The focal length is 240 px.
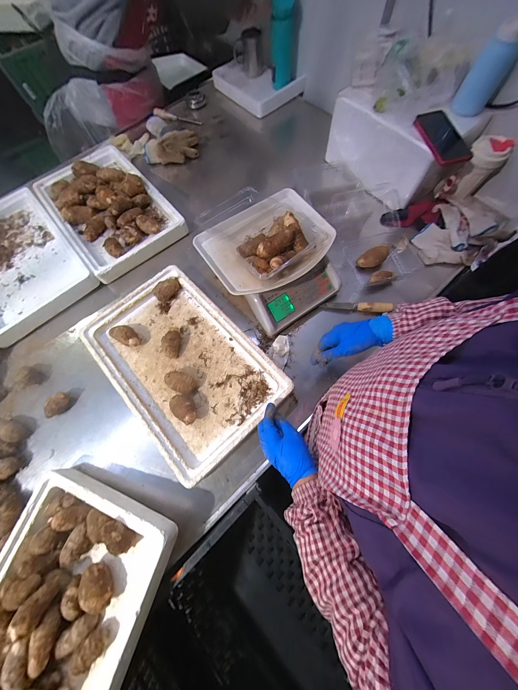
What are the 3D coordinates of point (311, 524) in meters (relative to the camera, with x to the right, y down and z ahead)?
(0.074, 0.252, 0.333)

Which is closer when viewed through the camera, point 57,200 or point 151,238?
point 151,238

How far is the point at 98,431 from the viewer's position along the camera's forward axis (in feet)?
1.848

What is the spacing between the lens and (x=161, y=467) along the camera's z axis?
0.519 m

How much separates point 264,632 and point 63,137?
67.73 inches

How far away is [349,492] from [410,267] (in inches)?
25.63

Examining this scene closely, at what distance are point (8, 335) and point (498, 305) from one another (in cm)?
96.2

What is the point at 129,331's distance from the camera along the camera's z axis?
585 mm

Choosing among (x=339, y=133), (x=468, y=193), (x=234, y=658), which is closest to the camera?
(x=234, y=658)

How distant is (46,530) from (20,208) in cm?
98.0

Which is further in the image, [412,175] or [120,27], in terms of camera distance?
[120,27]

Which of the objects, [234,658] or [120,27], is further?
[120,27]

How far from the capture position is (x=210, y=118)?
98.8 cm

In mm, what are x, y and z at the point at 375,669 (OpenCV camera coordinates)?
(115, 321, 235)

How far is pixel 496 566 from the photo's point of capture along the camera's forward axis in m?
0.133

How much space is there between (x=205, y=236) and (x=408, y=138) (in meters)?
0.565

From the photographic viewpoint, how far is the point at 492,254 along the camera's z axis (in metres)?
0.467

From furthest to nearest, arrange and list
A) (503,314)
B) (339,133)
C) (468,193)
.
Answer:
(339,133), (468,193), (503,314)

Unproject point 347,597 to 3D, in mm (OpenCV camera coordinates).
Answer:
(105, 299, 282)

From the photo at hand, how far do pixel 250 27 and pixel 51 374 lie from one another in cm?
145.5

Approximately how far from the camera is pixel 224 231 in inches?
23.13

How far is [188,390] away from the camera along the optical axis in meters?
0.535

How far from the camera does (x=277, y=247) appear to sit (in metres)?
0.502
